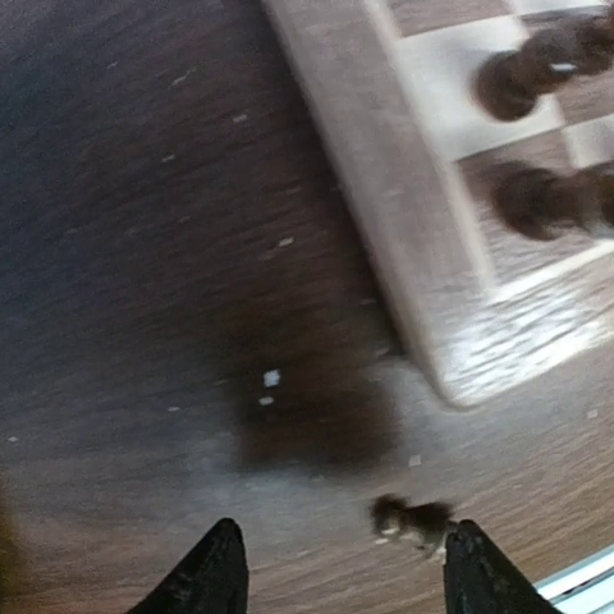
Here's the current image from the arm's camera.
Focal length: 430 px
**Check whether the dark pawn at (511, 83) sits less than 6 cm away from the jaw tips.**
no

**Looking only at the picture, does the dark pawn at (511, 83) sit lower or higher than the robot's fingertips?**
higher

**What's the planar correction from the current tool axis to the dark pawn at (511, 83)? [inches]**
right by 1.3 in, then up by 3.9 in

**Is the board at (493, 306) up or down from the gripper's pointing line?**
up

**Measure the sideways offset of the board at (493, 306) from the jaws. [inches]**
right by 1.3 in

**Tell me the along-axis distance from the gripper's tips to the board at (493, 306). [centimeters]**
2.4 cm

